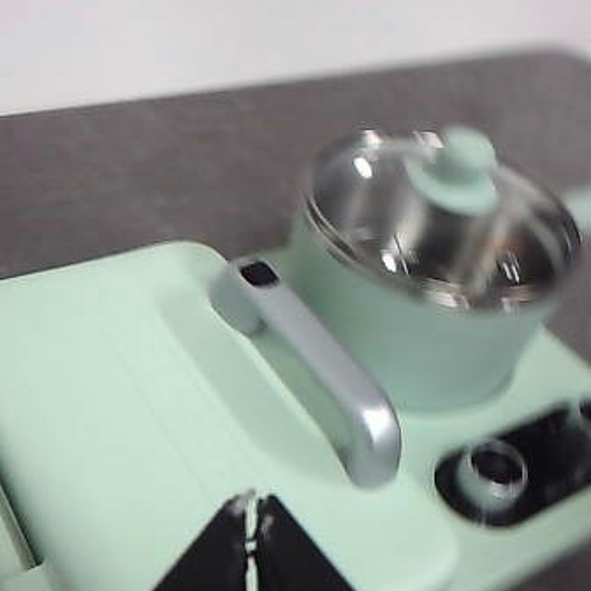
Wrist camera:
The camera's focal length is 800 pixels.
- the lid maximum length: 15.0 cm
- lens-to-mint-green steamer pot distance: 39.3 cm
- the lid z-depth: 43.1 cm
